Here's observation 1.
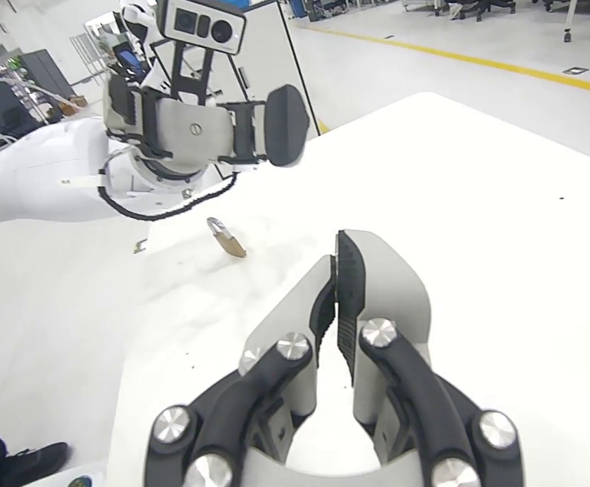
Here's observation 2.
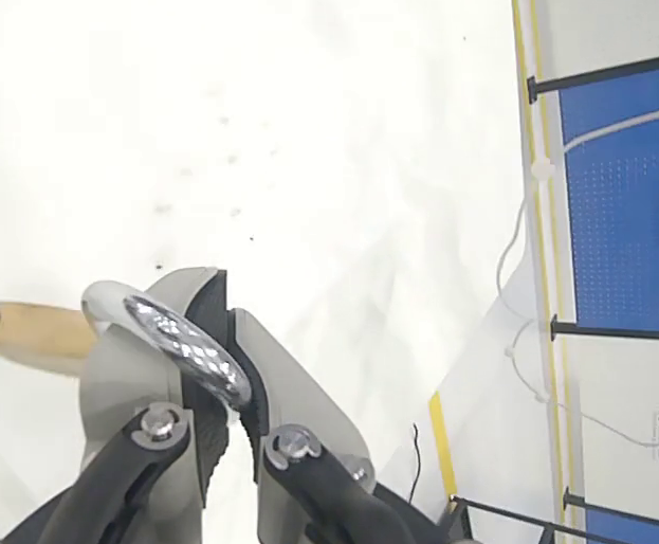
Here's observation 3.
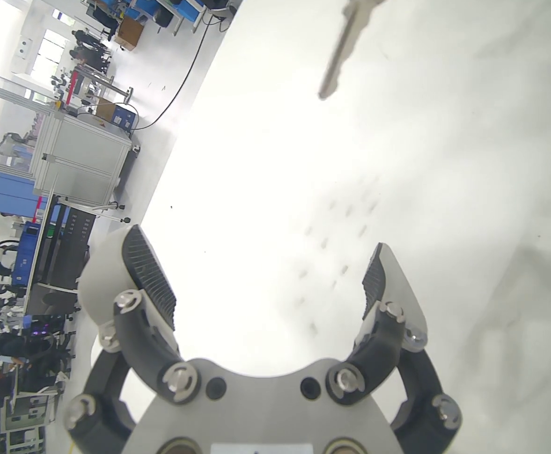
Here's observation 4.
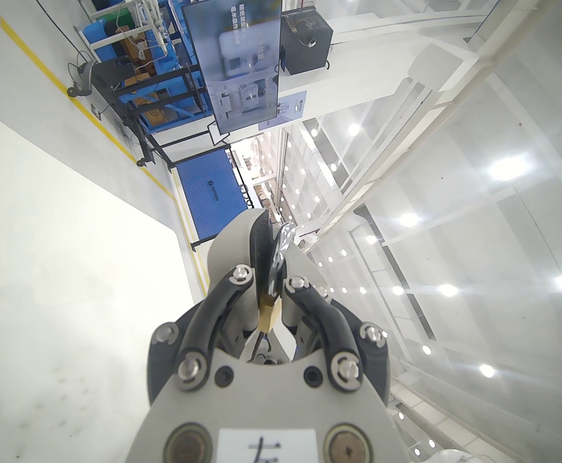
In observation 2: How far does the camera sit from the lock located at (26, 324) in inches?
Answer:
6.2
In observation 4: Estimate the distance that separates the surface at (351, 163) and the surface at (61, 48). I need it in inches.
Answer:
254.8
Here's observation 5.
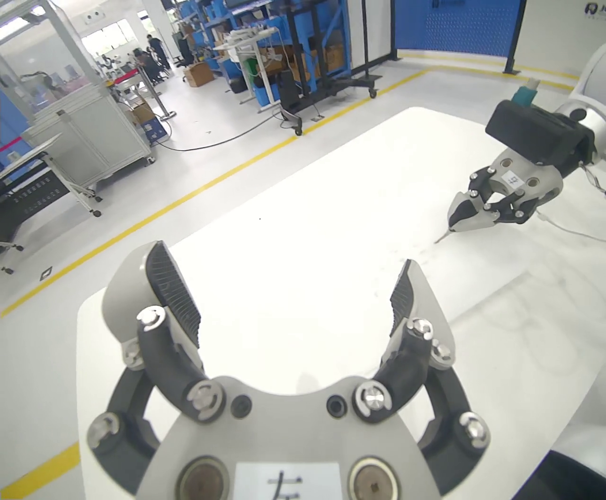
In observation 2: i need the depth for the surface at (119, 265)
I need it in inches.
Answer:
7.8
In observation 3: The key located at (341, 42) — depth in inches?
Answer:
8.1
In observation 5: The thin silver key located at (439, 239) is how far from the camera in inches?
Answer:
14.4
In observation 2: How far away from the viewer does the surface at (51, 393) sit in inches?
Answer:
6.8
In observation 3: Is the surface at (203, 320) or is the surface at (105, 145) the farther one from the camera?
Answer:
surface at (105, 145)
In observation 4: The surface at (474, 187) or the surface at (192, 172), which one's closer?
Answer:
surface at (192, 172)
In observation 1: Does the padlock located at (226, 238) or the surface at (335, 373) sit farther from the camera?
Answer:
padlock located at (226, 238)
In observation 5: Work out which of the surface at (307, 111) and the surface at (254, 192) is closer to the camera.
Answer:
surface at (254, 192)
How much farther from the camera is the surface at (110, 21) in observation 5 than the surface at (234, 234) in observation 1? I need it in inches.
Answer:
155.1
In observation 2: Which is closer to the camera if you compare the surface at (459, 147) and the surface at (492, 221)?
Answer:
surface at (459, 147)
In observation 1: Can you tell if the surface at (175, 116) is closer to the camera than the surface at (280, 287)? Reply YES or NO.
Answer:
YES
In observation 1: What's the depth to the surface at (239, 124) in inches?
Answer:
10.5
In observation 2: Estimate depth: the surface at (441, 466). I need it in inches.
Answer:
98.3
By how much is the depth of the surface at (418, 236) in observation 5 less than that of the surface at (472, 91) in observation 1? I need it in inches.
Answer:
80.7
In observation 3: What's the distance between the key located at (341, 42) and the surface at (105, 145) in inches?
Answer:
126.8
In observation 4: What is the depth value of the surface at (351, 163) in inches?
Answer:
252.5
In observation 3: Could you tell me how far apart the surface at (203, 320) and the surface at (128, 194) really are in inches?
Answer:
124.6
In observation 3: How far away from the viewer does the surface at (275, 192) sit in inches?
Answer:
8.7
